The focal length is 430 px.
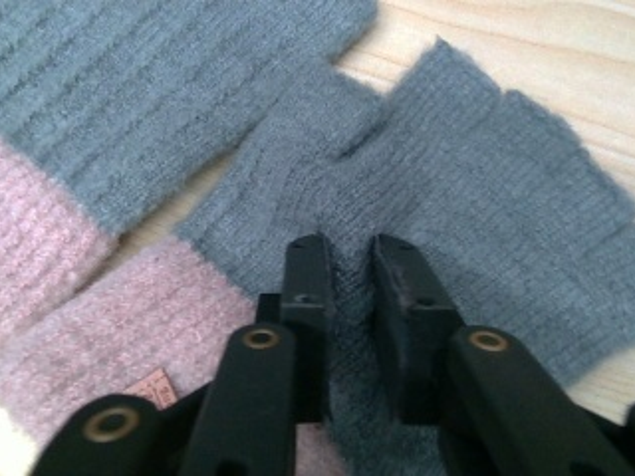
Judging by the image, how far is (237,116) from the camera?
3.99 inches

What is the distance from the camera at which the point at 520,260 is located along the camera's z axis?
9.0cm

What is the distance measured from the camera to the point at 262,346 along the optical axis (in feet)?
0.210

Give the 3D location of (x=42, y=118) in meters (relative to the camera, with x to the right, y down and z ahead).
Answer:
(-0.074, -0.032, 0.113)

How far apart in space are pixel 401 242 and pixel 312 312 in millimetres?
29

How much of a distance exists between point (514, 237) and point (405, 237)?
22mm

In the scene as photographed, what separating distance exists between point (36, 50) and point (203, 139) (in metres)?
0.064

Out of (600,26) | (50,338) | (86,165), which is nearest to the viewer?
(50,338)

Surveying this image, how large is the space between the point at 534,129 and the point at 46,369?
112 millimetres

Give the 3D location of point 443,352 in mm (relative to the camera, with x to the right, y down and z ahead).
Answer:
(20, 18, 69)

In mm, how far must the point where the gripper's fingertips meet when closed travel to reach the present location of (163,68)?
74

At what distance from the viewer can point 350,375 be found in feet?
0.284

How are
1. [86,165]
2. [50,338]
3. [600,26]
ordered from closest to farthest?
1. [50,338]
2. [86,165]
3. [600,26]

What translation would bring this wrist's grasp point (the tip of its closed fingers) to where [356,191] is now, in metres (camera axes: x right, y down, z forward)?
(0.003, -0.017, -0.019)

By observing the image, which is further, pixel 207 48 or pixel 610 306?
pixel 207 48

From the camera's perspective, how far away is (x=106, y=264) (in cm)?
11.1

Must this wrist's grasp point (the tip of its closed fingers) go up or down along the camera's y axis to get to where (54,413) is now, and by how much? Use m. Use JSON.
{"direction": "down", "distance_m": 0.027}

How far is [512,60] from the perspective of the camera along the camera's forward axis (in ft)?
0.430

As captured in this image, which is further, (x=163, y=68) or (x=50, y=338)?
(x=163, y=68)

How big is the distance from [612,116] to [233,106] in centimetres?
10.8

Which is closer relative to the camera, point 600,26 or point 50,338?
point 50,338

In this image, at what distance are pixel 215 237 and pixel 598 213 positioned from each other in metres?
0.081

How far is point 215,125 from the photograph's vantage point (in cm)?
10.1

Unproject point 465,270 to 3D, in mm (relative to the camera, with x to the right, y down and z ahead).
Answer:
(31, 7, 90)

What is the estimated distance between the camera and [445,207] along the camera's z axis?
0.306 ft

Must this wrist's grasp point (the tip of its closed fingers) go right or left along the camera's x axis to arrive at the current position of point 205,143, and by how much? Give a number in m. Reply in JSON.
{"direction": "left", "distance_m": 0.032}

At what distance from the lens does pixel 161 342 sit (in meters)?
0.083
